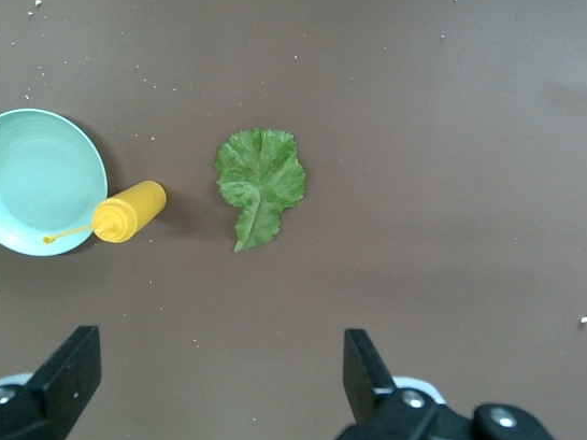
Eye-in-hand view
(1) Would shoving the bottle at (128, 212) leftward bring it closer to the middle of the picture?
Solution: No
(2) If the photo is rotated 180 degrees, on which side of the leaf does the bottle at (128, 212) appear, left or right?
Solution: Right
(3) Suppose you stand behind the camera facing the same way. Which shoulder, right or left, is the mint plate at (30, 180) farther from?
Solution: Right
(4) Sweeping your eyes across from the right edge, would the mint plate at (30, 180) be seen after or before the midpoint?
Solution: After
